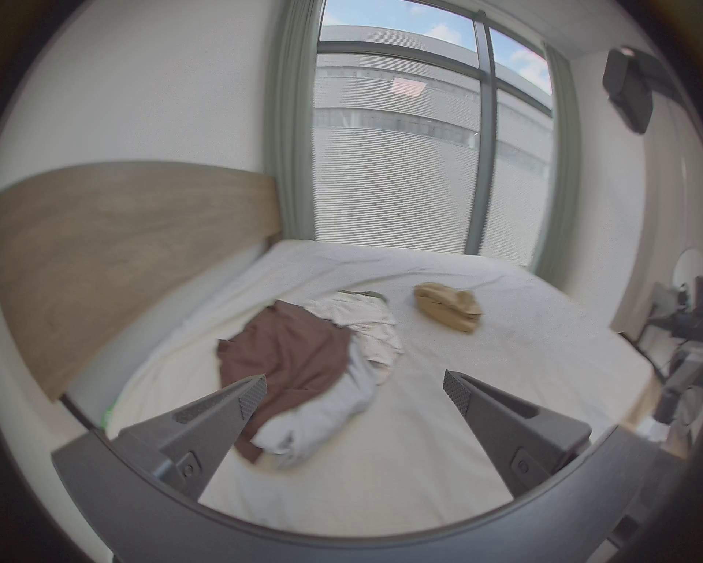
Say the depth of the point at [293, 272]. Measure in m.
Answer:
approx. 0.838m
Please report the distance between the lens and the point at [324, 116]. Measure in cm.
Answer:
approx. 113.3cm
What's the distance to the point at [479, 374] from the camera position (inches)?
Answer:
approx. 15.2in
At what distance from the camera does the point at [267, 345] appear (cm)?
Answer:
approx. 37.2cm
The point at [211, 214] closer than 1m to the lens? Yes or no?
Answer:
yes
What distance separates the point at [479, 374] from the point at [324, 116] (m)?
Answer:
approx. 1.727m
